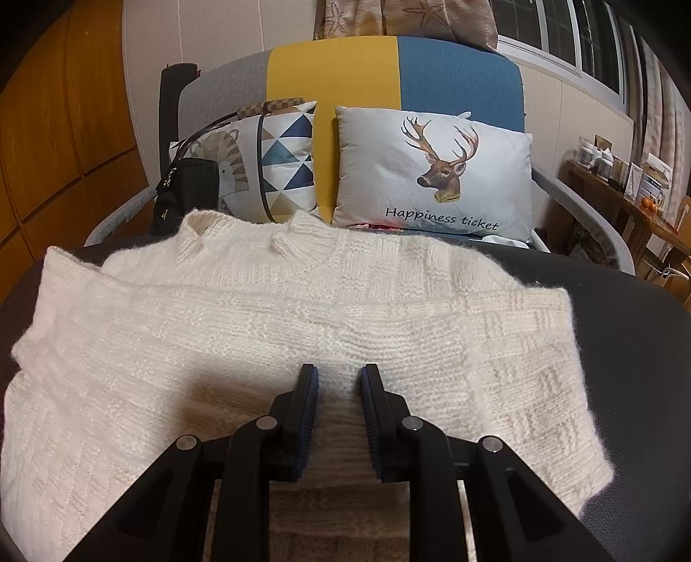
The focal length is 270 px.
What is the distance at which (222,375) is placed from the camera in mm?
117

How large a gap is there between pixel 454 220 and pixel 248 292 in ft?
1.771

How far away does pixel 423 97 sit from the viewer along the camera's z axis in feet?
1.708

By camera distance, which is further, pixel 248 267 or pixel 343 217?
pixel 343 217

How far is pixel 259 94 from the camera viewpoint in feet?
1.878

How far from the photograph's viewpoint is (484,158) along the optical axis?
1.581 ft

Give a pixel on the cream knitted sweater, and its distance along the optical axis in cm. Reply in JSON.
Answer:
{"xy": [267, 329], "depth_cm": 13.8}

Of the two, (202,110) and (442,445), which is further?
(202,110)

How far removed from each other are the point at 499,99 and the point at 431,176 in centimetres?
37.6

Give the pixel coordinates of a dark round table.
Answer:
(639, 329)

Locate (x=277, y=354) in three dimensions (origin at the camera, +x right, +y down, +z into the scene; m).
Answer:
(-0.031, 0.026, 0.128)

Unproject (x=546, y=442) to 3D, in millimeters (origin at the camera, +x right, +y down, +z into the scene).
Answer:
(94, 65, 81)

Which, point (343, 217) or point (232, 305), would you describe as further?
point (343, 217)

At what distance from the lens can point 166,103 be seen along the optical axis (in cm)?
63.8

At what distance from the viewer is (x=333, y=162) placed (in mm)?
632

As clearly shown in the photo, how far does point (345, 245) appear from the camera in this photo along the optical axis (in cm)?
20.3

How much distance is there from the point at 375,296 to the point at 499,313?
78 mm

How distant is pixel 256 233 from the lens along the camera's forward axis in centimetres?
23.1

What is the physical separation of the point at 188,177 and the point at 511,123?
863 millimetres
